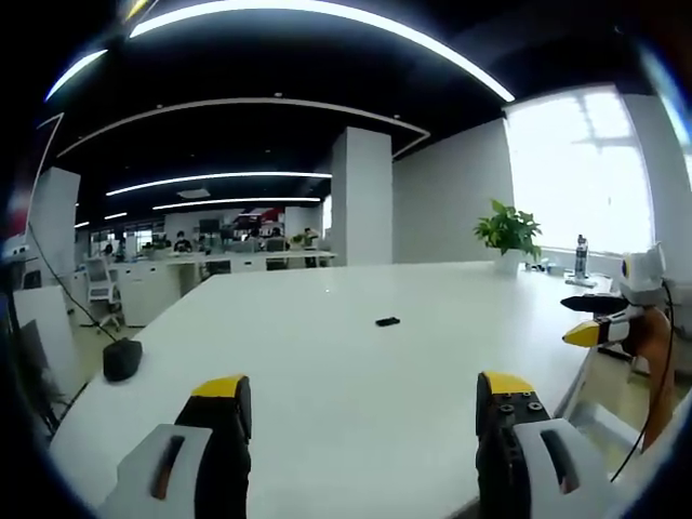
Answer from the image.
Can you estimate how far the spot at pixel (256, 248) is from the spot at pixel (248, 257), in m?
0.574
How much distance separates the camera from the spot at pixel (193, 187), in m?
4.222
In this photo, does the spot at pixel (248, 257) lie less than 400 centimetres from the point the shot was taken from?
yes
